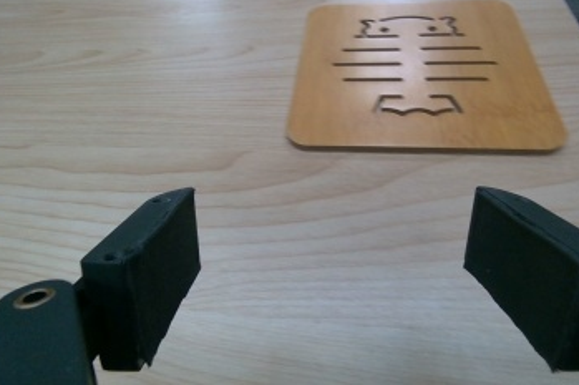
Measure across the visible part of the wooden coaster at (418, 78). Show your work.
Actual size ≈ 13.8 cm
Edge pixels: (298, 72), (539, 76)
Size in the image = sqrt((539 - 298)^2 + (76 - 72)^2) = 241 px
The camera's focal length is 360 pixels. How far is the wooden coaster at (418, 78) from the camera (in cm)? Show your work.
Depth = focal length * actual size / size in the image = 360 * 13.8 / 241 = 20.6 cm
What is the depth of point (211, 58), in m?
0.248
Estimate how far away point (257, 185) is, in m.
0.180
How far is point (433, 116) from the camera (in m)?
0.191
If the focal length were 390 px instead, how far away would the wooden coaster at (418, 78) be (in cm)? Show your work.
Depth = focal length * actual size / size in the image = 390 * 13.8 / 241 = 22.3 cm
